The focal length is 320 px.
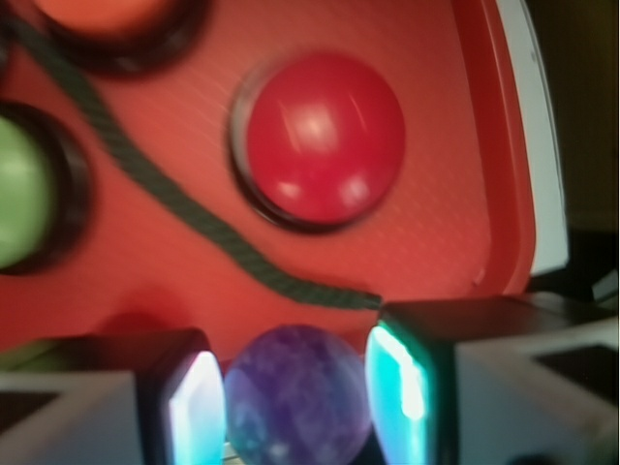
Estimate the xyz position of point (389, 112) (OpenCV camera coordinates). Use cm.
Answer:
(4.2, -5.5, 14.0)

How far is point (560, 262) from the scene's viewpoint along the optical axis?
0.188m

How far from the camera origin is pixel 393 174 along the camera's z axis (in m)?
0.149

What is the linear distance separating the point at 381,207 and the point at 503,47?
0.105m

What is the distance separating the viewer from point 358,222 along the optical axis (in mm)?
171

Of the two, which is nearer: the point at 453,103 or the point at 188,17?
the point at 188,17

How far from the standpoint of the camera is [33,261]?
14.9cm

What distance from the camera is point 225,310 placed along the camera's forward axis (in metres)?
0.169

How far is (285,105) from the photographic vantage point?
131 mm

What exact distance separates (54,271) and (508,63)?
26.0 centimetres

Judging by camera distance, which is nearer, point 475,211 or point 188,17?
point 188,17

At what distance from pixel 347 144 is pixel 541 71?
0.144 m

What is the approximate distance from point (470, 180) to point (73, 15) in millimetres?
209

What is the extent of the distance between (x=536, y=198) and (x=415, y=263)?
86 millimetres

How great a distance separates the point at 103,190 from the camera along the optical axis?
157mm

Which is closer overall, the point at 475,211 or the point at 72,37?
the point at 72,37

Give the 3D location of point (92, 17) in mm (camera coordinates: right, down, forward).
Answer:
(-85, -93, 124)

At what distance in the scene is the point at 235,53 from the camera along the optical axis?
15.5 cm

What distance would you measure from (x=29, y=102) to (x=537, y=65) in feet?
0.923

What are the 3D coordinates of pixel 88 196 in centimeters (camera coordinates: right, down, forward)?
(-10.2, -2.0, 15.4)

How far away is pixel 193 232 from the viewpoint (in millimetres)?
163
